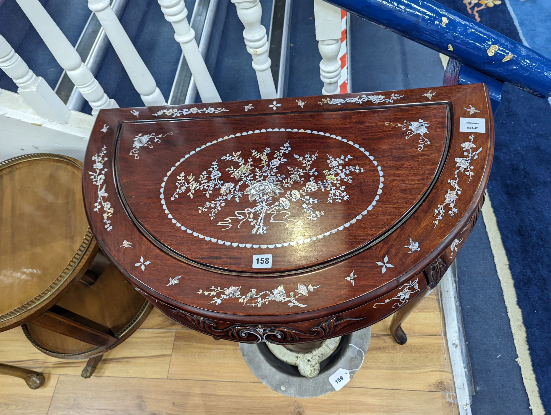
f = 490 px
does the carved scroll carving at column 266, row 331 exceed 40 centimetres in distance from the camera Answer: yes
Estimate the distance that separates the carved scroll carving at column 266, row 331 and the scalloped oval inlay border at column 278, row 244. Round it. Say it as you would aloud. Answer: seventeen centimetres
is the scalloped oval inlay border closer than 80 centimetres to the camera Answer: no
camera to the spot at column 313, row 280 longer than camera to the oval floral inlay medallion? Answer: no
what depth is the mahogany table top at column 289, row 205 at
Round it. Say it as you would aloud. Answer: one hundred two centimetres
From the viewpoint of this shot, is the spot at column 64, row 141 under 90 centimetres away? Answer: no
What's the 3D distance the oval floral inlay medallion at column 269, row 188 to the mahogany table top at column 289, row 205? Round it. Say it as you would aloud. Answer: seven centimetres
